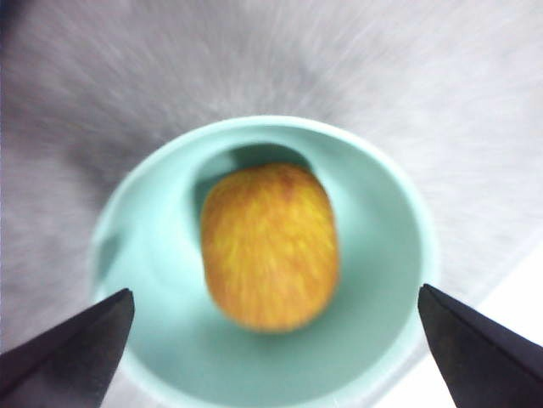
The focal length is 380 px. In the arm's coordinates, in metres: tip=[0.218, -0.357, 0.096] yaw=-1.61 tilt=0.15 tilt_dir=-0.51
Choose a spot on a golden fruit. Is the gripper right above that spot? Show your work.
Golden fruit: at (270, 246)
Spot straight below the gripper: (276, 267)
Error right in the picture ≈ -0.002 m
Error up in the picture ≈ 0.009 m
Picture right, in the arm's axes = (cos(yaw), sin(yaw)) = (cos(-1.61), sin(-1.61)) = (-0.039, -0.999)
Picture up, in the arm's axes = (-sin(yaw), cos(yaw)) = (0.999, -0.039)
Move = error right × picture right + error up × picture up = -0.002 × (-0.039, -0.999) + 0.009 × (0.999, -0.039) = (0.009, 0.002) m
Target = tip + move = (0.218, -0.357) + (0.009, 0.002) = (0.227, -0.355) m
Length of the move = √(0.009² + 0.002²) = 0.009 m
Lined up (within 0.02 m)? 0.009 < 0.02, so yes
